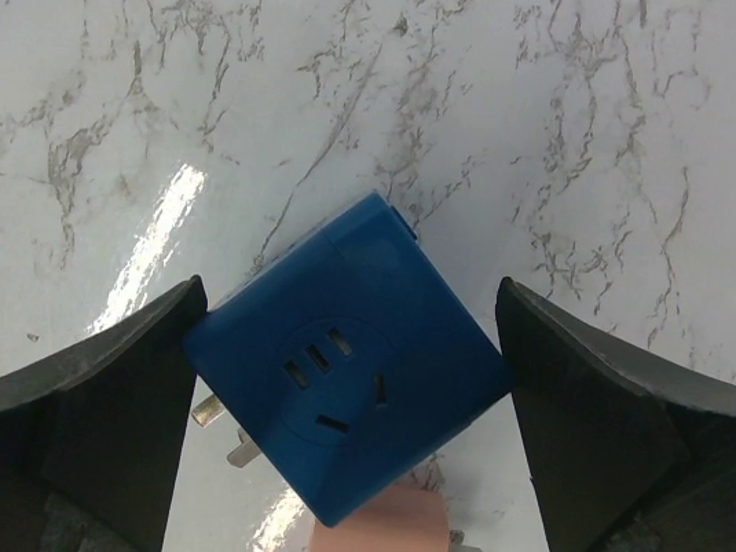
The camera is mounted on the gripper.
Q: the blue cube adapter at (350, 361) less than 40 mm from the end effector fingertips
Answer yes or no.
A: yes
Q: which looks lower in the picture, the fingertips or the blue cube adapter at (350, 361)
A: the blue cube adapter at (350, 361)
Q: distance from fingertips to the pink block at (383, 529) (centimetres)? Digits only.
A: 8.4
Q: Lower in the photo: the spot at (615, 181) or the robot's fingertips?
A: the robot's fingertips
